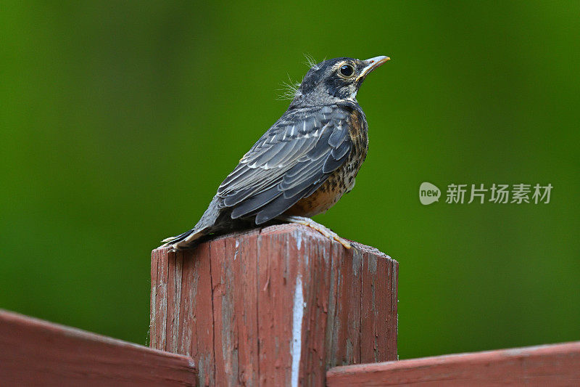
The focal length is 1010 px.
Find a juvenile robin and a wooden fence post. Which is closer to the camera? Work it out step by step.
Juvenile robin: at (297, 159), depth ≈ 58.7 cm
Wooden fence post: at (274, 307), depth ≈ 46.6 cm
Compare the depths: 46.6 < 58.7
Closer: wooden fence post
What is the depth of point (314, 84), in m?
0.708
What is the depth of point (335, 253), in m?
0.480
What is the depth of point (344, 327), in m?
0.479
